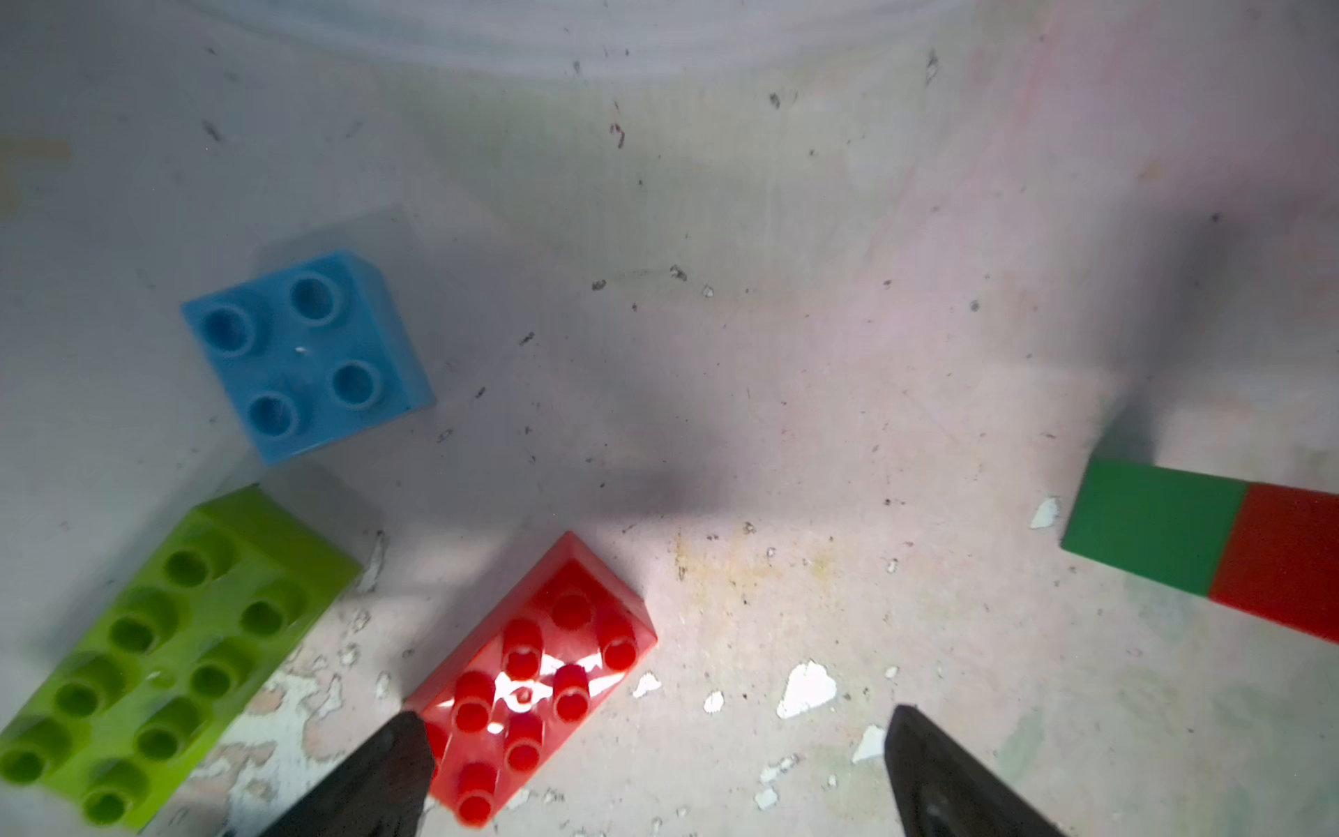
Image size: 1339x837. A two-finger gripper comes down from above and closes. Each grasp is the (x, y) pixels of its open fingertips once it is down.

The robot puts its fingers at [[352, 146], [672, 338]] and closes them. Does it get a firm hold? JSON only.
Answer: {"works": false, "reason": "misses"}

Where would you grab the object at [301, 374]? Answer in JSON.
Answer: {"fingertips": [[209, 408], [453, 315]]}

